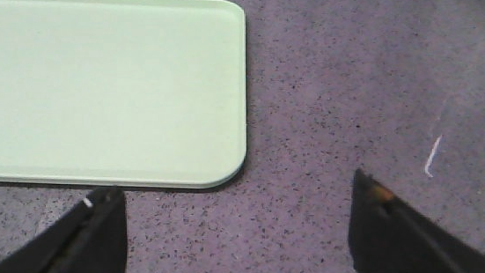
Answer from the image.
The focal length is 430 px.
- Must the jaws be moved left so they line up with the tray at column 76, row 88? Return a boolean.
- True
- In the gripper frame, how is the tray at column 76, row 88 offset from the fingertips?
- Left by 0.138 m, then down by 0.057 m, then forward by 0.263 m
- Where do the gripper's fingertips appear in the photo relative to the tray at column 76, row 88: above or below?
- Below
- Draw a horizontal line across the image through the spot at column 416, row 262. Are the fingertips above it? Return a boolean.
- True
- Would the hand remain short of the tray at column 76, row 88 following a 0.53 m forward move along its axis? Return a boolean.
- False
